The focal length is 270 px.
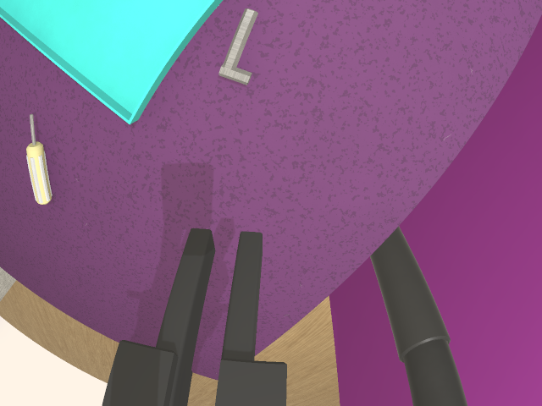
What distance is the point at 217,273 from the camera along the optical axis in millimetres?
270

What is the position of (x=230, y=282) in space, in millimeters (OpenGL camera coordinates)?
(-43, -85, -276)

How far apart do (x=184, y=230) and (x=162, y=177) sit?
57mm

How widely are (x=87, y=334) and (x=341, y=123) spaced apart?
2.700 m

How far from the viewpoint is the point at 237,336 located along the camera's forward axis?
0.083 metres

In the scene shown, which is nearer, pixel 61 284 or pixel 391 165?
pixel 391 165

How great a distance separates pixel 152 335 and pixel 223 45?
41.5cm

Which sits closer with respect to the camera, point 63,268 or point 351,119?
point 351,119

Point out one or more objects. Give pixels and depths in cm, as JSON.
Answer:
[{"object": "screwdriver", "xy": [38, 169], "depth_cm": 19.5}, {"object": "hex key", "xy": [238, 48], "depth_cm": 15.0}]

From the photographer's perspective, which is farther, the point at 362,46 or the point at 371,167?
the point at 371,167

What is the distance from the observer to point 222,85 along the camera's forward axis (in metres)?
0.171

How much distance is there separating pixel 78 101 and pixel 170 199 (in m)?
0.124

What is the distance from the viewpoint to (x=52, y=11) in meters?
0.128

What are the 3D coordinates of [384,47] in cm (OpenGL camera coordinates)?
(7.8, 10.6, -14.9)

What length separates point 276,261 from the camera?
255 mm

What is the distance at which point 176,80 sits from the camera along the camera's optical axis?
6.68 inches

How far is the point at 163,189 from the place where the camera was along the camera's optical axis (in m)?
0.219

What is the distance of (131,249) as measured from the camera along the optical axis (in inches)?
10.28
